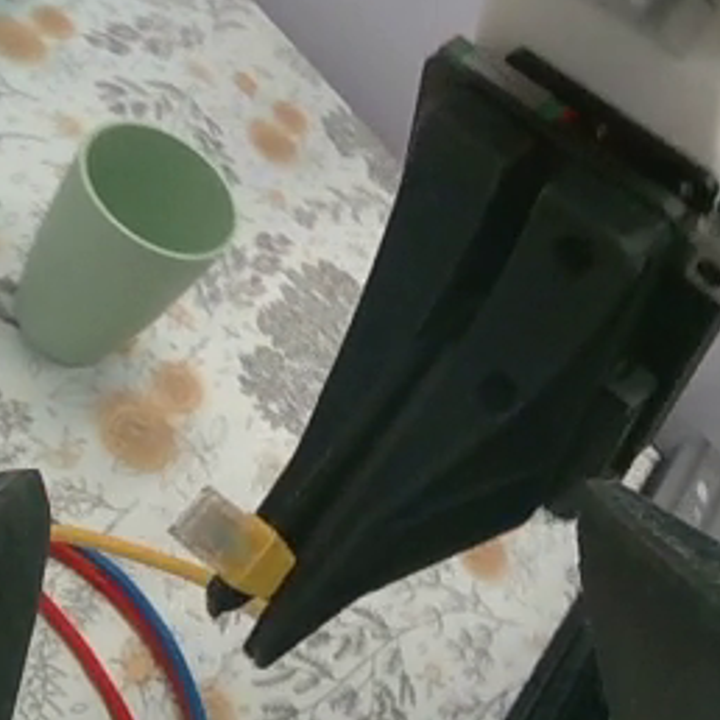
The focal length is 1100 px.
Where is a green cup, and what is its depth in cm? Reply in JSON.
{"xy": [118, 238], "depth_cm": 45.1}
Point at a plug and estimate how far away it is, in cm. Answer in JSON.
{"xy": [216, 531], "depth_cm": 21.0}
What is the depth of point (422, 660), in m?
0.560
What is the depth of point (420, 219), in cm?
21.5
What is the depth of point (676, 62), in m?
0.189
